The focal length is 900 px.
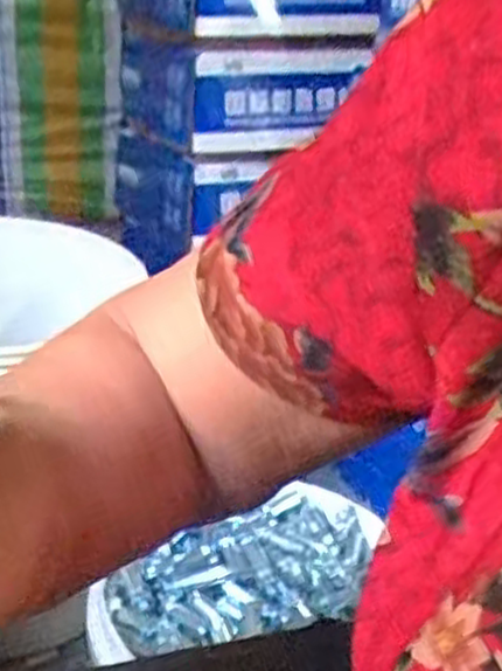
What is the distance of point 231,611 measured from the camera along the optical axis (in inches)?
26.01

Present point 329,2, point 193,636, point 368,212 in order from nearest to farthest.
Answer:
point 368,212
point 193,636
point 329,2

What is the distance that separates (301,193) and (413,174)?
39 mm

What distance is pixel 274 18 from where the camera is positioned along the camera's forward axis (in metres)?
1.011

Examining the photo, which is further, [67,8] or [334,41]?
[67,8]

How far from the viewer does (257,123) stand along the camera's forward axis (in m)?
1.070

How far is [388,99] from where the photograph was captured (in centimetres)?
26.2

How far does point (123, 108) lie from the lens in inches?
51.06

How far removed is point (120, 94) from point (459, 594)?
1136mm

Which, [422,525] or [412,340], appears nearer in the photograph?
[412,340]

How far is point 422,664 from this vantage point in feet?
0.807

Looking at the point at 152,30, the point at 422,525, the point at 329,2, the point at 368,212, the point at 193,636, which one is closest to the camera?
the point at 368,212

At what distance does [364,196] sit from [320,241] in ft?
0.058

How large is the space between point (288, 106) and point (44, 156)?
434 mm

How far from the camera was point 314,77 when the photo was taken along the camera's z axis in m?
1.057

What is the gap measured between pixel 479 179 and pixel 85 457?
136mm

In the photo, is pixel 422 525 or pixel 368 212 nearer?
pixel 368 212

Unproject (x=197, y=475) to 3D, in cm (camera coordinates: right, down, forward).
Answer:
(-1.8, 4.8, 30.8)

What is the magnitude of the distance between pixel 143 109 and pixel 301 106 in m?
0.251

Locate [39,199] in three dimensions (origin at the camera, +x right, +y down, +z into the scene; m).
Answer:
(-0.320, -0.203, 1.373)

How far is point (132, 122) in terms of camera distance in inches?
50.01

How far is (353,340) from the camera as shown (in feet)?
0.876

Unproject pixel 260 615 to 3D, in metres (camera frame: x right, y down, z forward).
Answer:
(0.008, 0.210, 0.661)
